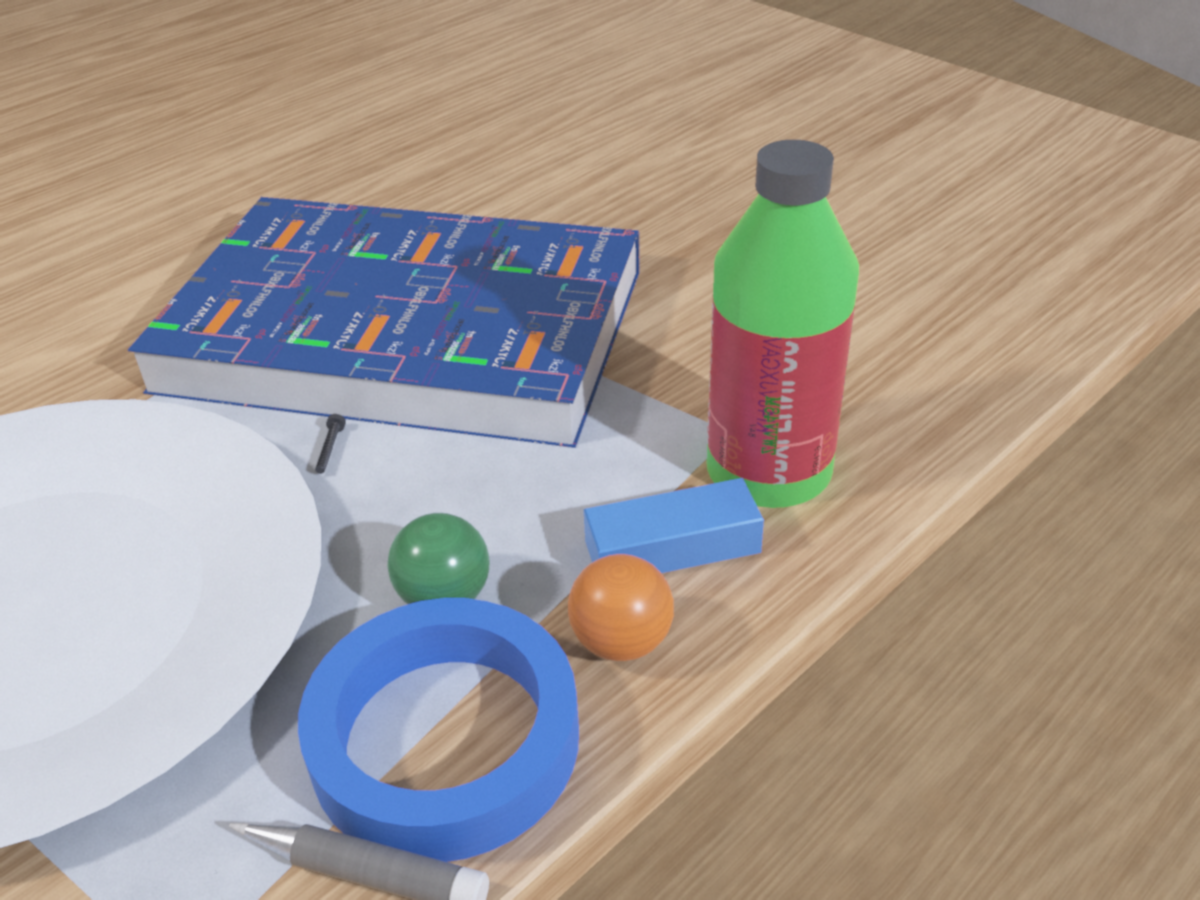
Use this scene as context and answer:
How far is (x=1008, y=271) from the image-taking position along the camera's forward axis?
2.278 feet

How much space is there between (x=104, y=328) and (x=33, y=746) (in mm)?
295

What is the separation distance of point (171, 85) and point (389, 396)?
0.48 metres

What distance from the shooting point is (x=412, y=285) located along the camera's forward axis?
0.65 meters

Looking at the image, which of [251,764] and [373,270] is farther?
[373,270]

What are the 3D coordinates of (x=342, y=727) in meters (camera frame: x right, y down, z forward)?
(-0.098, 0.106, 0.452)

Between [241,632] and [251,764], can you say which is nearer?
[251,764]

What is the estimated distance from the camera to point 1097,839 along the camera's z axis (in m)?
1.43

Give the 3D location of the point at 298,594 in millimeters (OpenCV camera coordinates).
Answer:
(-126, 60, 497)

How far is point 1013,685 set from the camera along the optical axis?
1.60m

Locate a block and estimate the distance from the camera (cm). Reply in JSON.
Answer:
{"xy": [678, 526], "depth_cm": 51.3}

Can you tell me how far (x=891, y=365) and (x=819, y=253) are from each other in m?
0.17

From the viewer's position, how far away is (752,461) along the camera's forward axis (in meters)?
0.54

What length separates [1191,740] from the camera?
5.008 ft

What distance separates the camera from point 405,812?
409 millimetres

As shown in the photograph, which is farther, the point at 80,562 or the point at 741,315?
the point at 80,562

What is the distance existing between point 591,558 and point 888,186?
382 millimetres

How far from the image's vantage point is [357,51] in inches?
38.09

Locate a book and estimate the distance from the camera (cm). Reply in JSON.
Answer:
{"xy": [399, 319], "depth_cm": 62.5}
